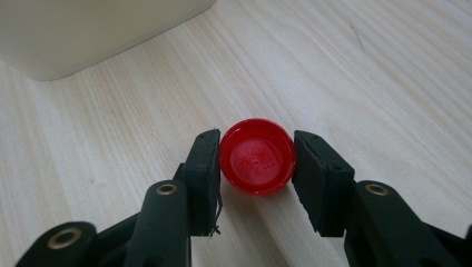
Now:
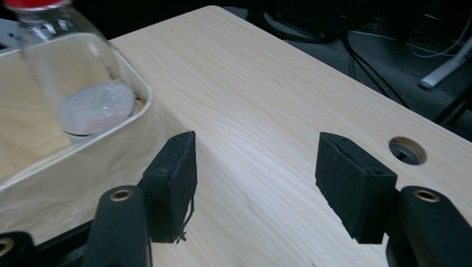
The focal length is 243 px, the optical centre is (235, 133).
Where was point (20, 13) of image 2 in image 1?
moved
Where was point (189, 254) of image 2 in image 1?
[239, 98]
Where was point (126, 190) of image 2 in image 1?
on the gripper
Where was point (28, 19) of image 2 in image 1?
moved
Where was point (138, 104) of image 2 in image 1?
out of view
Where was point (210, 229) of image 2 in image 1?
[280, 66]
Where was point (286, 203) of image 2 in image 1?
[430, 44]
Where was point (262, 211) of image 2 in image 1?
[380, 52]
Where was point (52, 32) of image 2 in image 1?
moved
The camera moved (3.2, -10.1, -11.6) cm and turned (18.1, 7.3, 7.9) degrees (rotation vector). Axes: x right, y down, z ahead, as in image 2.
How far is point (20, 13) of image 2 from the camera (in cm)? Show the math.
In image 1: it moved, so can't triangulate
Depth: about 13.2 cm
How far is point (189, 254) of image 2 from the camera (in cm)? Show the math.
In image 1: (239, 98)
Lens distortion: small
With the camera's turn undone = (239, 98) rotated by (-18.1, -7.3, -7.9) degrees = (208, 177)
Disparity in y = 177 - 254 = -77 px
Pixels from centre = 177 - 133 = 44 px
Depth = (focal length * move down - pixels from centre * move ahead) / disparity = (243 * (-10.1) - 44 * (-11.6)) / (-77) = (-2454.3 - (-510.4)) / (-77) = -1943.9 / (-77) = 25.2 cm
